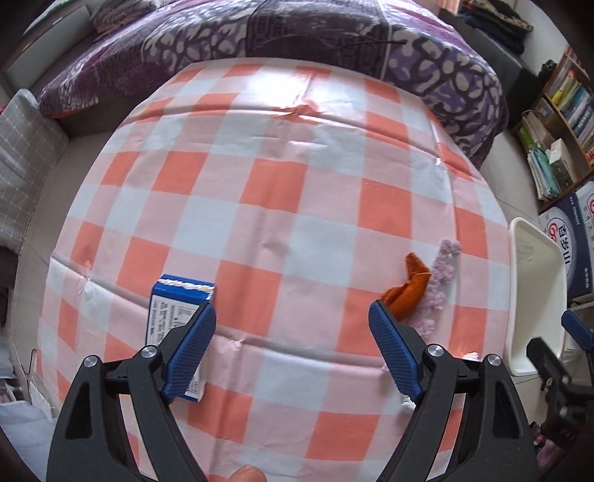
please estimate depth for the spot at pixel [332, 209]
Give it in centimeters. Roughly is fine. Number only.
21
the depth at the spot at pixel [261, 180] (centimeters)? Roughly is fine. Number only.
22
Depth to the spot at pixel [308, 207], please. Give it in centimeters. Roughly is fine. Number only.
21
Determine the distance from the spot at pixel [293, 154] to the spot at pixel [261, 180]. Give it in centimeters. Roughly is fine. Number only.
4
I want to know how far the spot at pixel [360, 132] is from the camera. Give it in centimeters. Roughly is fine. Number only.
23
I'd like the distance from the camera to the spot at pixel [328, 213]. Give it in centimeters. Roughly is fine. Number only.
20
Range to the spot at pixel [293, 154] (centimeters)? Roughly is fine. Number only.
22
